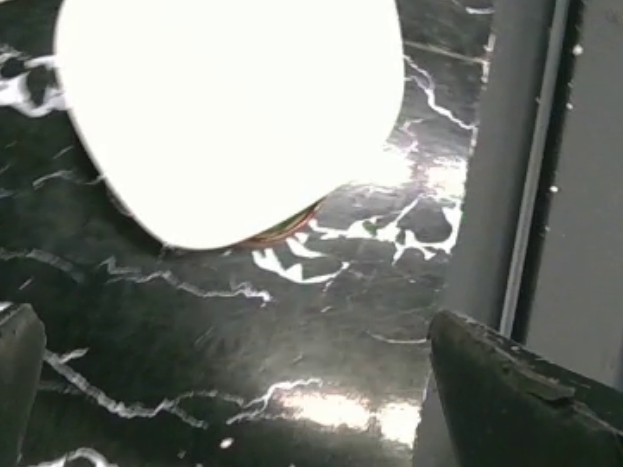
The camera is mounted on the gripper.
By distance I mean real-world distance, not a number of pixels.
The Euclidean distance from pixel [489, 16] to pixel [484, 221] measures 9 cm.
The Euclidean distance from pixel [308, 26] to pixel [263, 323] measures 13 cm.
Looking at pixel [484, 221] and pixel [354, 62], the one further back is pixel [484, 221].
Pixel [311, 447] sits 28 cm from the camera.
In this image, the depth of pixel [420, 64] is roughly 29 cm.
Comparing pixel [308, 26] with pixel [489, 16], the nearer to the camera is pixel [308, 26].
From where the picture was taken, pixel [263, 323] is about 28 cm away.
